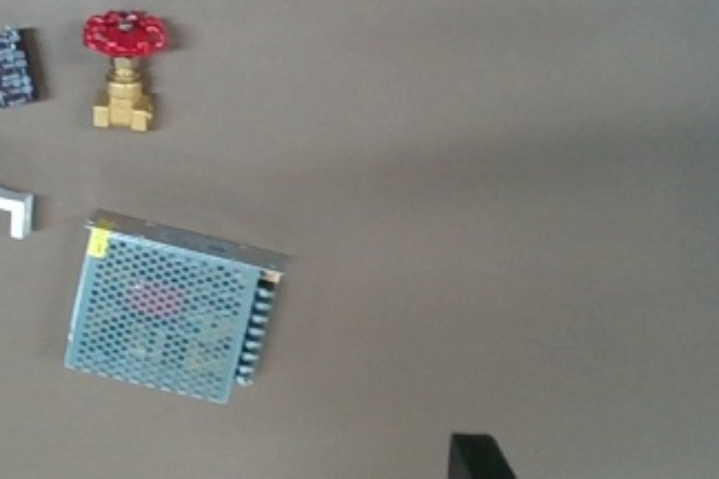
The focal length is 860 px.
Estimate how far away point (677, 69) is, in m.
0.549
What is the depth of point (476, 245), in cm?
57.7
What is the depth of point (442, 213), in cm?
57.3
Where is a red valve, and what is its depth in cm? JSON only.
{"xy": [120, 34], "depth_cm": 51.8}
